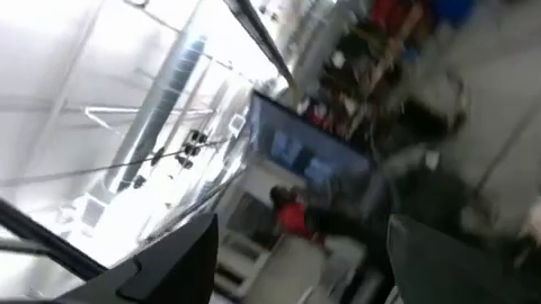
point column 302, row 94 or point column 178, row 2 farther away = point column 302, row 94
point column 302, row 89 distance from viewpoint = 5.1 metres
point column 531, row 18 depth estimate = 3.7 metres
line length point column 263, row 133 to point column 11, row 164 = 2.6 metres
